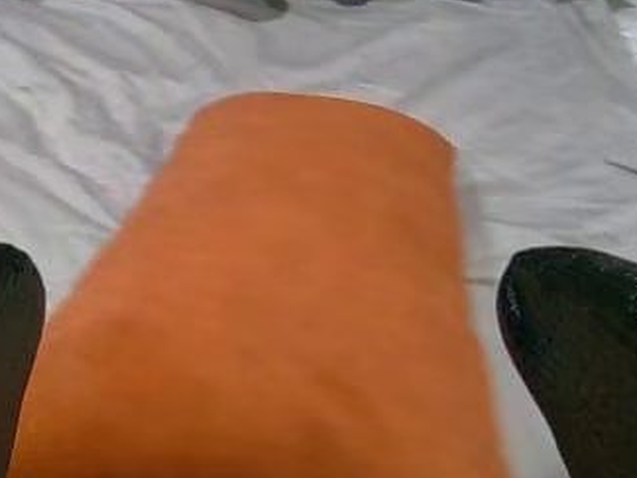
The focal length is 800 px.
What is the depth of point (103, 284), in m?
0.369
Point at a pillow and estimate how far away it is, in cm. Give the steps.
Pixel: (276, 327)
Edge pixels: (59, 302), (492, 383)
Span in pixels = sqrt((492 - 59)^2 + (383 - 302)^2) = 441 px
True span: about 19.7 cm
Distance = focal length * true span / span in pixels = 800 * 19.7 / 441 = 35.7 cm
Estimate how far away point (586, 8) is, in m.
0.984
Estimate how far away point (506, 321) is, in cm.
10.9
